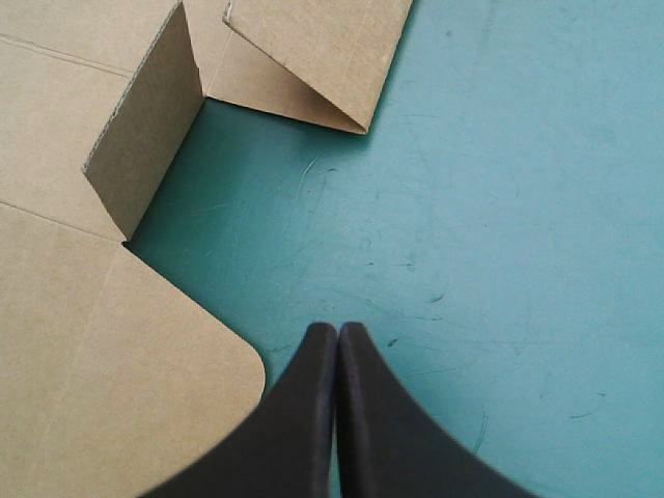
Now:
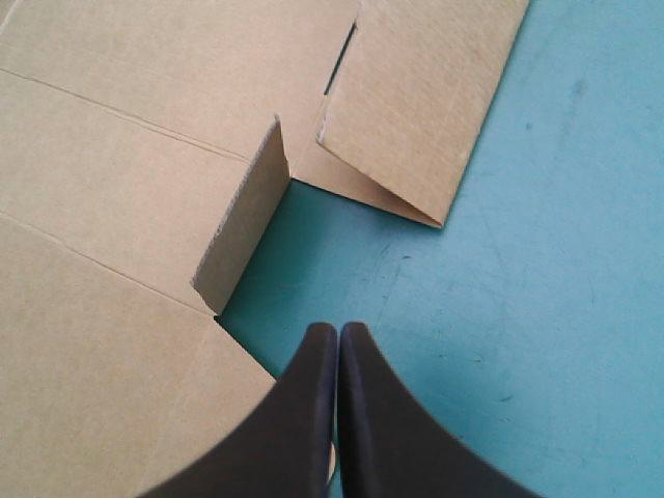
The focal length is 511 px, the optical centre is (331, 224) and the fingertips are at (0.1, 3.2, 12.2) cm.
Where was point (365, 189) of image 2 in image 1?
[285, 98]
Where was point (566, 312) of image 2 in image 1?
[492, 209]
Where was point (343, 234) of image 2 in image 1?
[265, 152]
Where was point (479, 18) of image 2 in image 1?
out of view
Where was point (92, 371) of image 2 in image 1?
out of view
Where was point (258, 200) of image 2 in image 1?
[163, 100]
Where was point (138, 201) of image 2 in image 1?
[31, 129]
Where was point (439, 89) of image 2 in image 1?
out of view
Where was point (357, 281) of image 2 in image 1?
[281, 198]
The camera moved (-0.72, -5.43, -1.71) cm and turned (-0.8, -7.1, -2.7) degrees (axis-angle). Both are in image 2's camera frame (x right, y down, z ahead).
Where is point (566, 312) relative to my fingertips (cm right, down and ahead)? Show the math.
Same point in image 1: (492, 209)
Lens distortion: small
With the camera's turn undone = (492, 209) rotated by (0.8, 7.1, 2.7) degrees = (566, 210)
Shift in y = 210 - 312 = -102 px
Pixels from centre = 210 - 224 = -14 px
Depth = (focal length * move down - pixels from centre * move ahead) / shift = (511 * (-5.43) - (-14) * (-1.71)) / (-102) = (-2774.73 - 23.94) / (-102) = -2798.67 / (-102) = 27.4 cm
Right of the camera = (x - centre x) * depth / focal length = (566 - 331) * 27.4 / 511 = 12.6 cm
Down from the camera = (y - centre y) * depth / focal length = (312 - 224) * 27.4 / 511 = 4.7 cm
From the fingertips = (right, down, depth) - fingertips = (12.6, 4.7, 27.4) - (0.1, 3.2, 12.2) = (12.5, 1.5, 15.2) cm
Between the fingers? no
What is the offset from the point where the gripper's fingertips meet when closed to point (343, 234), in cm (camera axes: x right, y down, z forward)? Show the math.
Same point in image 1: (265, 152)
Lens distortion: small
With the camera's turn undone = (265, 152) rotated by (0.8, 7.1, 2.7) degrees = (332, 144)
Shift in y = 144 - 234 = -90 px
Pixels from centre = 144 - 224 = -80 px
Depth = (focal length * move down - pixels from centre * move ahead) / shift = (511 * (-5.43) - (-80) * (-1.71)) / (-90) = (-2774.73 - 136.8) / (-90) = -2911.53 / (-90) = 32.4 cm
Right of the camera = (x - centre x) * depth / focal length = (343 - 331) * 32.4 / 511 = 0.8 cm
Down from the camera = (y - centre y) * depth / focal length = (234 - 224) * 32.4 / 511 = 0.6 cm
From the fingertips = (right, down, depth) - fingertips = (0.8, 0.6, 32.4) - (0.1, 3.2, 12.2) = (0.7, -2.6, 20.2) cm
Between the fingers? no
